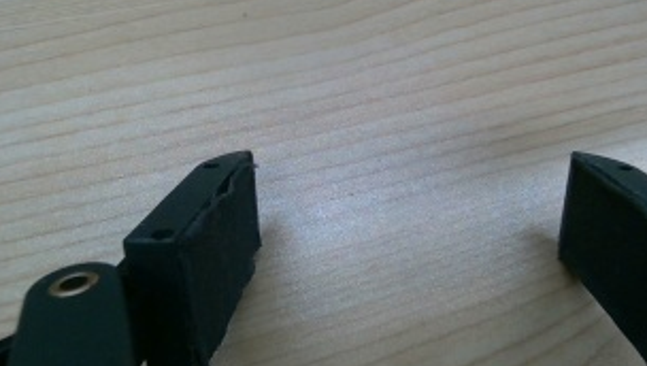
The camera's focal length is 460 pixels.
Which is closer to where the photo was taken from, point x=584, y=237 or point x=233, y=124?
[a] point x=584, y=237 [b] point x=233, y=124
[a] point x=584, y=237
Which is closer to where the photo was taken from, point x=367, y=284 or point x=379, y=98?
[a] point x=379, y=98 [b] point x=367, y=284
[b] point x=367, y=284
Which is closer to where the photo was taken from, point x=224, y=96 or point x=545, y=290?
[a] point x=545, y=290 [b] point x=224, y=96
[a] point x=545, y=290
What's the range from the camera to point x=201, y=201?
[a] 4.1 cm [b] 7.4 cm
[b] 7.4 cm
